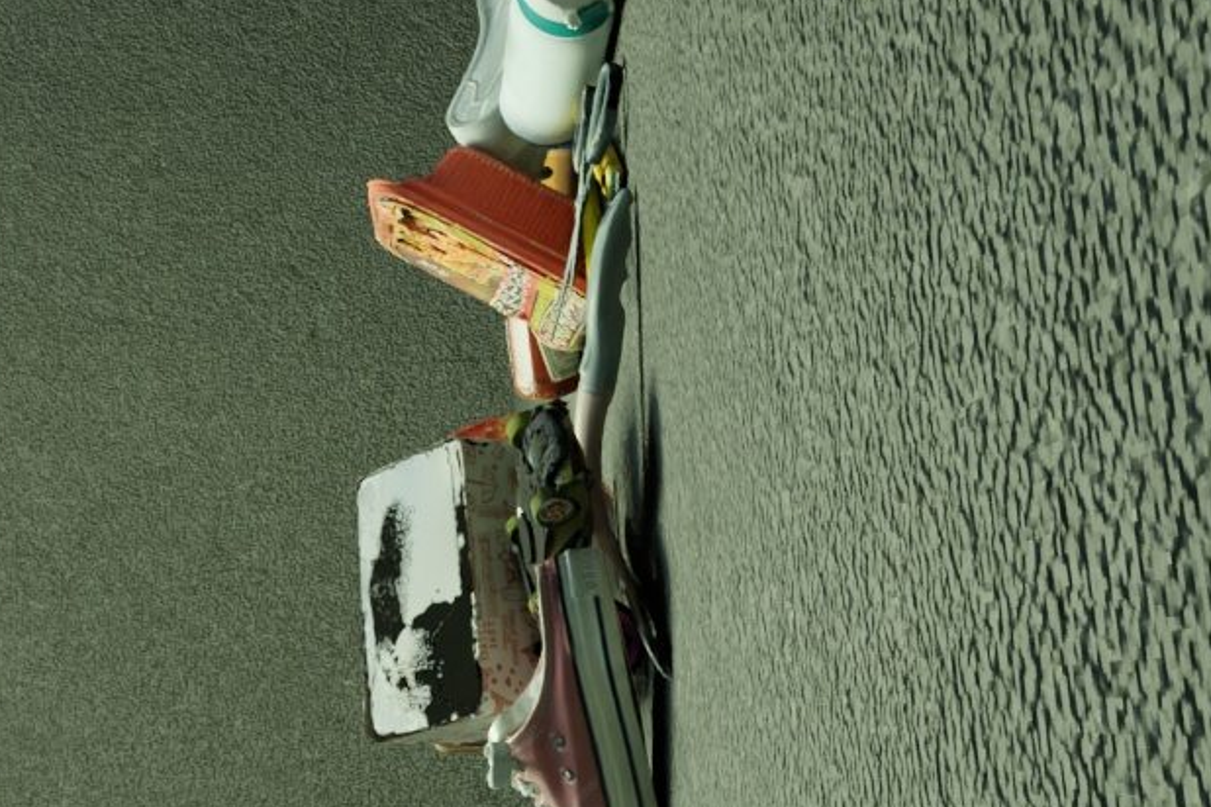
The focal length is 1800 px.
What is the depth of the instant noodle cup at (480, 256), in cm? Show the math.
Opposite edges: (367, 182), (584, 313)
True size parallel to the image plane ≈ 18.4 cm
Apparent size = √((584 - 367)² + (313 - 182)²) = 253 px
Distance = focal length · true size / apparent size = 1800 · 18.4 / 253 = 130.9 cm
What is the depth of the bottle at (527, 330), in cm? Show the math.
Opposite edges: (549, 153), (542, 402)
True size parallel to the image plane ≈ 20.7 cm
Apparent size = √((549 - 542)² + (402 - 153)²) = 249 px
Distance = focal length · true size / apparent size = 1800 · 20.7 / 249 = 149.6 cm
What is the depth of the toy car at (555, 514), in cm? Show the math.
Opposite edges: (526, 408), (538, 602)
True size parallel to the image plane ≈ 11.1 cm
Apparent size = √((538 - 526)² + (602 - 408)²) = 194 px
Distance = focal length · true size / apparent size = 1800 · 11.1 / 194 = 103.0 cm
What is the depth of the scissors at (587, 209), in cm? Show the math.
Opposite edges: (598, 69), (568, 310)
True size parallel to the image plane ≈ 14.9 cm
Apparent size = √((598 - 568)² + (310 - 69)²) = 243 px
Distance = focal length · true size / apparent size = 1800 · 14.9 / 243 = 110.4 cm
